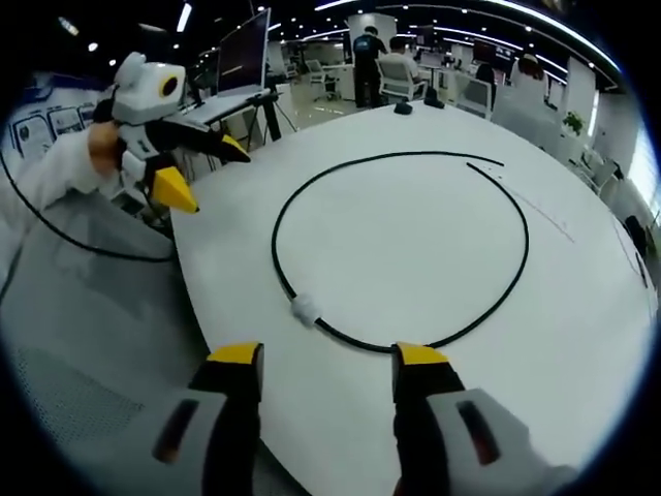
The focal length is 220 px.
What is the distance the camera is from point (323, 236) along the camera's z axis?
0.29 m

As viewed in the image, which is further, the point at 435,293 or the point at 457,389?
the point at 435,293

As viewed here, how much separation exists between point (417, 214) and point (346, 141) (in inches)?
11.61

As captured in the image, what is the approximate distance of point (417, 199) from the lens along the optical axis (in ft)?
1.06

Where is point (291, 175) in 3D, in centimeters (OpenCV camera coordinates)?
(-7.6, -14.3, 40.2)

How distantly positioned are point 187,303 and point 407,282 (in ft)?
0.98

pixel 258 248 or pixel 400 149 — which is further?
pixel 400 149

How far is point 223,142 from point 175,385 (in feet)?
0.95

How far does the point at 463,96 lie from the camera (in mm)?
1602

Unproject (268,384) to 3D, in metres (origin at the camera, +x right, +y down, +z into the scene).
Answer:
(-0.061, 0.132, 0.176)

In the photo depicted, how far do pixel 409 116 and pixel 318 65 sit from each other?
4003 mm

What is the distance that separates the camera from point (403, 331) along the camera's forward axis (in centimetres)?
20.0

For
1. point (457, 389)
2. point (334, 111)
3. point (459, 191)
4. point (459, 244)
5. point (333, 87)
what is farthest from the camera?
point (333, 87)

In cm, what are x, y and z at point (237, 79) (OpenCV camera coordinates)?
(-27.3, -49.4, 44.6)

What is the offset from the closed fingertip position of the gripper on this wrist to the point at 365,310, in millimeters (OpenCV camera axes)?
(32, 3, 94)

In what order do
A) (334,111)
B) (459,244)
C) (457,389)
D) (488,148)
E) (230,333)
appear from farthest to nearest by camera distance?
1. (334,111)
2. (488,148)
3. (459,244)
4. (230,333)
5. (457,389)

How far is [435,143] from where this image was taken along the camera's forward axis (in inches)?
18.19

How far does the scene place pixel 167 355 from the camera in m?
0.17

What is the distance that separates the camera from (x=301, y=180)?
0.39 meters

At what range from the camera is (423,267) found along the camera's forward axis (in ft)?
0.80

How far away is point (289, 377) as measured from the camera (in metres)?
0.18

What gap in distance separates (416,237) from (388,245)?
1.68 inches

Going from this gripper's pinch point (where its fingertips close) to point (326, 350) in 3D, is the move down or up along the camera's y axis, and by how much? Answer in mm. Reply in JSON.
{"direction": "down", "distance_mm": 38}

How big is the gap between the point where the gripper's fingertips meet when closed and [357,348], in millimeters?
81

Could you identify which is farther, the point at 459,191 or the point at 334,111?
the point at 334,111

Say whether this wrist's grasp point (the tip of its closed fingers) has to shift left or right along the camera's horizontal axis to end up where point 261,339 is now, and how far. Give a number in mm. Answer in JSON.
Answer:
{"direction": "left", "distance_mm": 77}

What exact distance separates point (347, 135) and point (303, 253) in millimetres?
384
